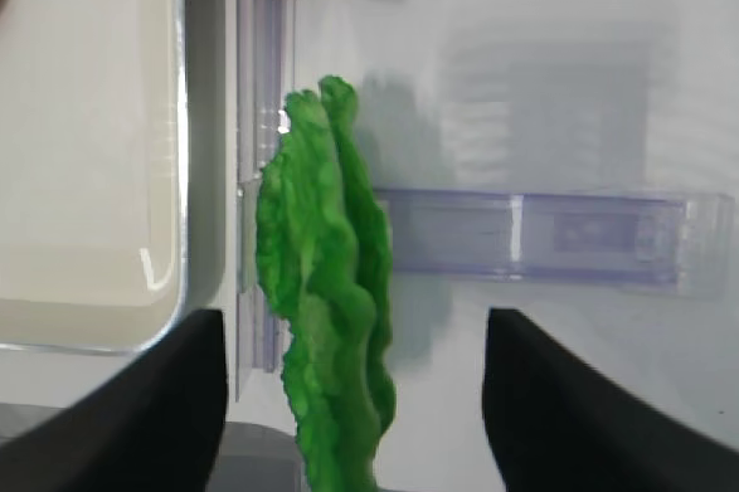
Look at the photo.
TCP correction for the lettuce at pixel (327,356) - 0.01 m left, 0.02 m down.
